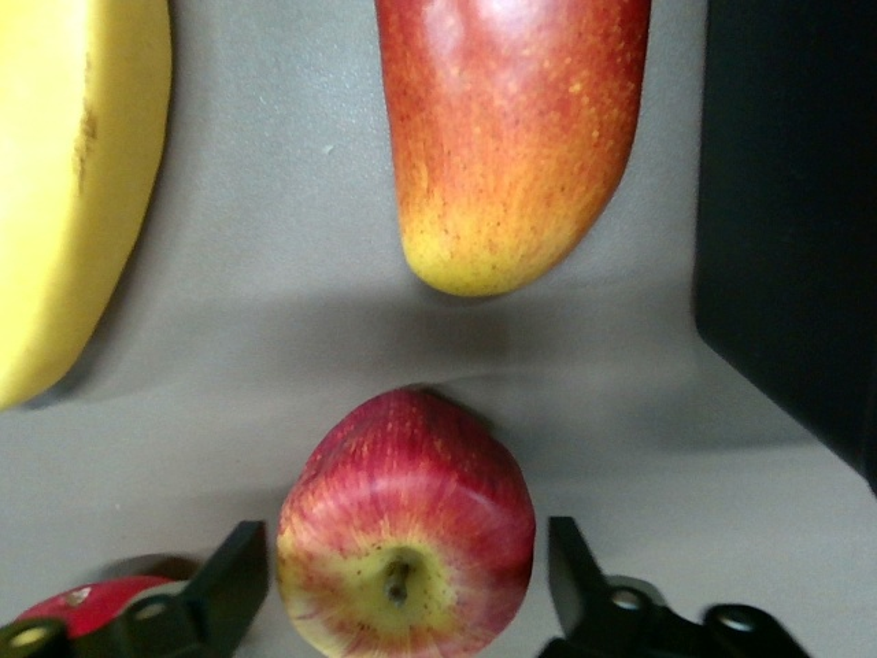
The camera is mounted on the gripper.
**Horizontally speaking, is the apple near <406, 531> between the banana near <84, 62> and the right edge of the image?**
yes

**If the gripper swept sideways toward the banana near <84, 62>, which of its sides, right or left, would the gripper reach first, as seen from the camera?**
right

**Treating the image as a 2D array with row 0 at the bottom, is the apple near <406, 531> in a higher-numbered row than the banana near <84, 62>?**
no

